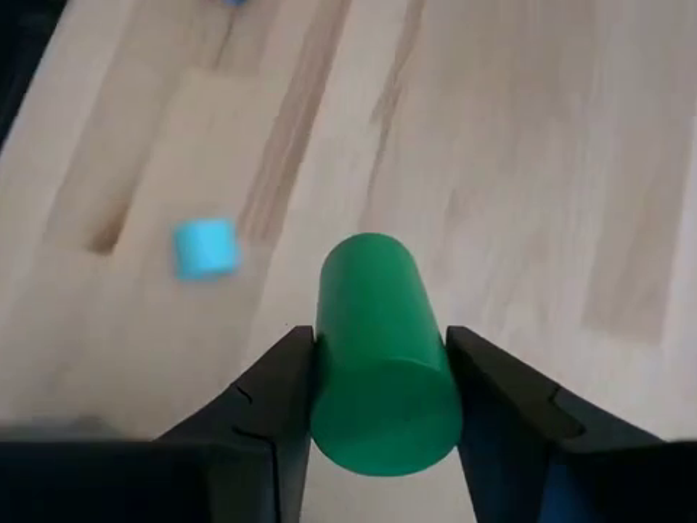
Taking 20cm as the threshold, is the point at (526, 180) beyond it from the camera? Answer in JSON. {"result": true}
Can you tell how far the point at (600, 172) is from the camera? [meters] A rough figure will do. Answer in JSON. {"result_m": 0.30}
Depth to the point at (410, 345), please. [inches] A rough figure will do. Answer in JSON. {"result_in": 3}
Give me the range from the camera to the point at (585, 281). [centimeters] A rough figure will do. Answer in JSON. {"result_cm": 28}
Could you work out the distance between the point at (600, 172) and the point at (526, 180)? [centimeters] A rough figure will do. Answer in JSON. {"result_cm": 5}
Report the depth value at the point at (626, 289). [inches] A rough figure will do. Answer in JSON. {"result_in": 11}
